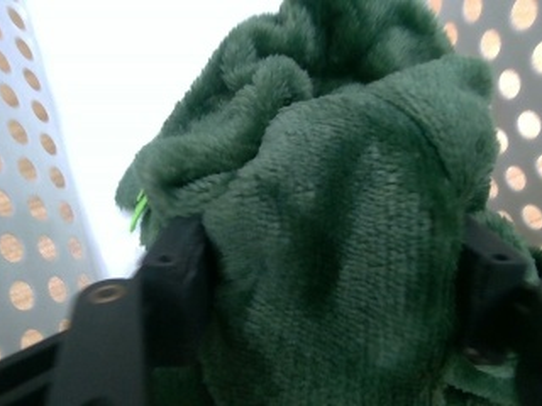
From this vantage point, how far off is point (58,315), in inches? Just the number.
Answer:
4.6
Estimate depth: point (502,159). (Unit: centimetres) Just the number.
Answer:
12.5
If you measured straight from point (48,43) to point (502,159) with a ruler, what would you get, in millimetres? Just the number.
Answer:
191
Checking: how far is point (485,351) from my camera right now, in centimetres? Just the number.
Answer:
7.3
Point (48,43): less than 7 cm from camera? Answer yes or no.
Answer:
No.
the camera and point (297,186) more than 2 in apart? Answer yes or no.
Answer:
Yes.
